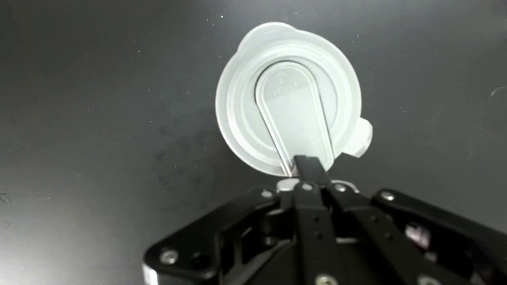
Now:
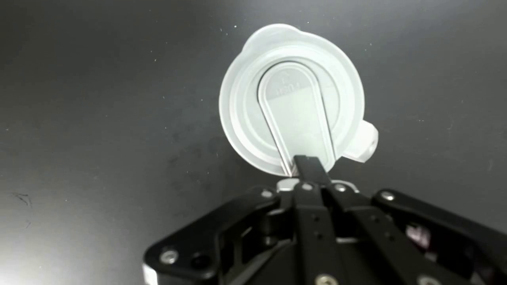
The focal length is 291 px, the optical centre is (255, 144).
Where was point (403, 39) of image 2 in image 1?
[390, 31]
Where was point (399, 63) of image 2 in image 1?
[386, 55]
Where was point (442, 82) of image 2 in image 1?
[427, 73]
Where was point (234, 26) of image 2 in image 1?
[221, 16]
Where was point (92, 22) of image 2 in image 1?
[70, 10]
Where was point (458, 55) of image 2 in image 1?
[442, 47]
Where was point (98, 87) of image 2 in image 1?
[78, 80]
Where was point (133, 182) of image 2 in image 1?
[119, 178]
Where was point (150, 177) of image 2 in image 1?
[136, 173]
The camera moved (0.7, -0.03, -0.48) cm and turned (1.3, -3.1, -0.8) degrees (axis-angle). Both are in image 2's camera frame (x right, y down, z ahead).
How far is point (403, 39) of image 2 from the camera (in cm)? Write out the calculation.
Match in image 1: (390, 31)
Lens distortion: small
Without the rotation = (390, 31) rotated by (-1.3, 3.1, 0.8) degrees = (410, 38)
Shift in x = 410 - 403 = 7 px, too small to triangulate
Depth by eye ≈ 40.0 cm
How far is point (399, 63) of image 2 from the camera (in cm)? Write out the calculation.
Match in image 1: (386, 55)
Lens distortion: small
Without the rotation = (386, 55) rotated by (-1.3, 3.1, 0.8) degrees = (406, 62)
Shift in x = 406 - 399 = 7 px, too small to triangulate
Depth by eye ≈ 40.2 cm
